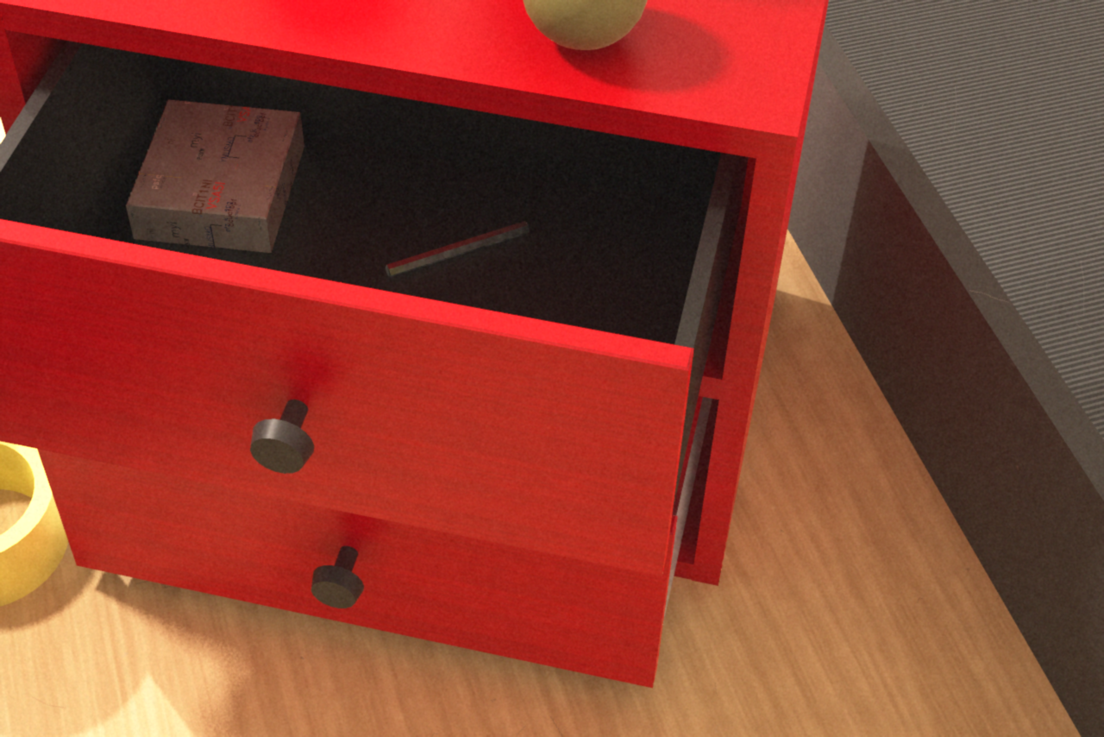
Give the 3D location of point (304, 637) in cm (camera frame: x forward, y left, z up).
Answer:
(97.4, 14.1, -15.3)

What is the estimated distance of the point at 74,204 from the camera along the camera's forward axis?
0.862m

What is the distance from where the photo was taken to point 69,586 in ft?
3.255

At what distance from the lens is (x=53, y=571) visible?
0.998 m

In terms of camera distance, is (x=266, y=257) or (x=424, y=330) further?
(x=266, y=257)

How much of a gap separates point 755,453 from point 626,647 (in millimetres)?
202

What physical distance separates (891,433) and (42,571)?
1.712 feet

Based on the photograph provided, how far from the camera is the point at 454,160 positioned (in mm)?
960

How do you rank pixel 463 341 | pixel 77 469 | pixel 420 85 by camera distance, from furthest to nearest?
pixel 77 469 > pixel 420 85 > pixel 463 341

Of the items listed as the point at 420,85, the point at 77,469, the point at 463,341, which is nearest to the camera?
the point at 463,341

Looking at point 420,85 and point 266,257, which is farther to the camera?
point 266,257

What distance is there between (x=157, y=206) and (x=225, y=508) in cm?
16.2

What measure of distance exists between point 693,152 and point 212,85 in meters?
0.273

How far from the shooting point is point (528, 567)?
87.5 cm

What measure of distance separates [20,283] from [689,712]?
0.437 meters

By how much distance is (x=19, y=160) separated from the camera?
79.3 centimetres

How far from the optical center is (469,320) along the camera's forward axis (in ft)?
2.252

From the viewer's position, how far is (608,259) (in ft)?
2.996

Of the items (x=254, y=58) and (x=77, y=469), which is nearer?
(x=254, y=58)

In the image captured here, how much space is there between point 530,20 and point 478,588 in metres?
0.301

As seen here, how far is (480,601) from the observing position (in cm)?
91.0

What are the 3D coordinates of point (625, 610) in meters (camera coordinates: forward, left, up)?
(0.885, -0.038, -0.125)

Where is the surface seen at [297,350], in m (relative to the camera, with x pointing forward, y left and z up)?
(0.720, 0.107, 0.007)
